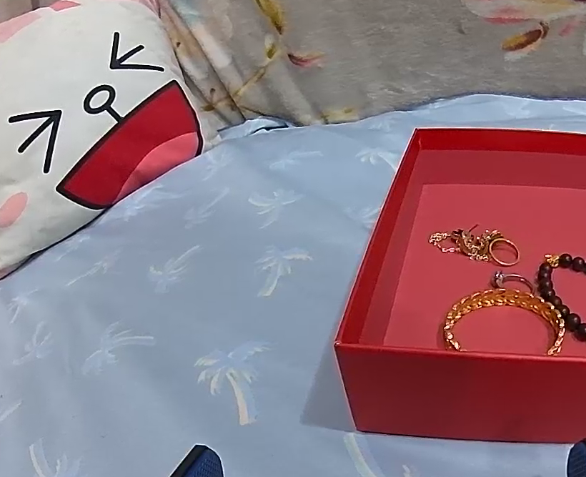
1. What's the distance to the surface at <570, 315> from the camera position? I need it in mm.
approximately 179 millimeters
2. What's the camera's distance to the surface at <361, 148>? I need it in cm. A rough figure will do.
approximately 41 centimeters
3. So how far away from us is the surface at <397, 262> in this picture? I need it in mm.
approximately 242 millimeters
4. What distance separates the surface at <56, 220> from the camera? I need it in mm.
approximately 424 millimeters
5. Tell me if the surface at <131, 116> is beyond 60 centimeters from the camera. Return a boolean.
false
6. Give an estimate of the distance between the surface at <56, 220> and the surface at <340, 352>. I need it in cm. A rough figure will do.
approximately 40 centimeters
